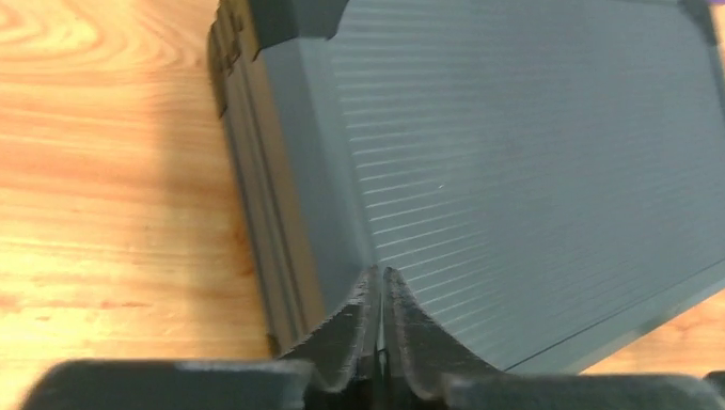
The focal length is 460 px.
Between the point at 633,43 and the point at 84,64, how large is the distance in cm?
29.6

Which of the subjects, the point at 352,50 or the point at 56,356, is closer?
the point at 352,50

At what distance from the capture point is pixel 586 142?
23.4 centimetres

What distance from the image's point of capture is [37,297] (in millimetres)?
205

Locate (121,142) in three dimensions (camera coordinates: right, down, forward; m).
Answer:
(-0.115, -0.030, 0.228)

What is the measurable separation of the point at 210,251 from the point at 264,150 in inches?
3.16

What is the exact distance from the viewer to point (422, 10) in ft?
0.635

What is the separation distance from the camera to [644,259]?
24.7 cm

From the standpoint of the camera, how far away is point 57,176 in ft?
0.702

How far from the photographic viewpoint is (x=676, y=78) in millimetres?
287

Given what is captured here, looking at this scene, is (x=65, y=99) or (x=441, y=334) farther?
(x=65, y=99)

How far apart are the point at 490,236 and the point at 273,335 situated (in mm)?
119

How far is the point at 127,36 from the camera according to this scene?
234mm

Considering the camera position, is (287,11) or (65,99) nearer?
(287,11)

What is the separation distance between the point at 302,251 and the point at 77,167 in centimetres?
12.2

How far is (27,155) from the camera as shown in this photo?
0.210 m

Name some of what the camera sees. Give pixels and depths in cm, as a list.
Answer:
- ribbed lid (523, 156): 21.0 cm

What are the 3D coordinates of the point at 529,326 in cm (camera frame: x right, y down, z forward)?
(7.3, 5.3, 19.7)
